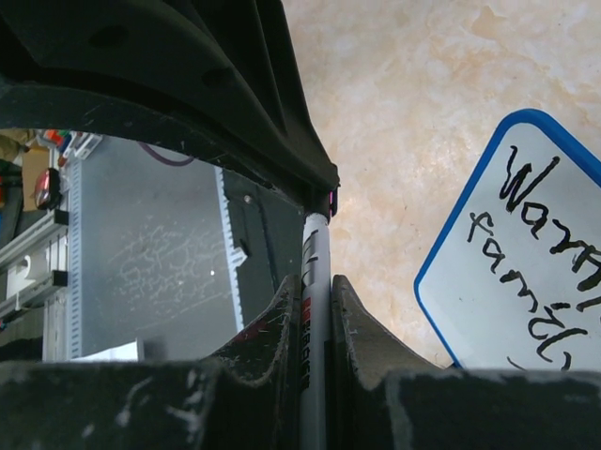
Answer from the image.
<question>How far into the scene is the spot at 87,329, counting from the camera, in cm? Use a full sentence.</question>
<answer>The camera sees the spot at 87,329 at a depth of 67.5 cm.</answer>
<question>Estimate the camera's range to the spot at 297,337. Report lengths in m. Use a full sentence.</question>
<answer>The depth of the spot at 297,337 is 0.086 m.</answer>
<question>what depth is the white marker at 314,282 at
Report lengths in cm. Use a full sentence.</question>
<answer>The depth of the white marker at 314,282 is 12.5 cm.</answer>
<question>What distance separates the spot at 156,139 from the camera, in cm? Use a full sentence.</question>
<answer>The z-distance from the camera to the spot at 156,139 is 12.3 cm.</answer>
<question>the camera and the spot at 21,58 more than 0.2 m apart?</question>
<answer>no</answer>
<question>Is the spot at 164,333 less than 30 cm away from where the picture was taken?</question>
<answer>no</answer>
